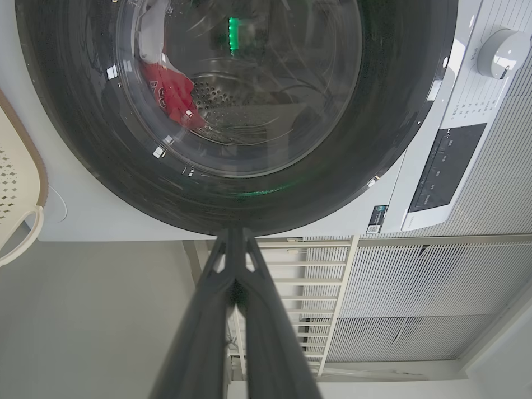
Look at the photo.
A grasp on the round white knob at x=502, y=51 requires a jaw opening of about 51 mm.
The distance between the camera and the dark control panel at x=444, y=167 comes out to 419 mm.
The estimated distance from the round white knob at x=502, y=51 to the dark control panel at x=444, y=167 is 164 mm.
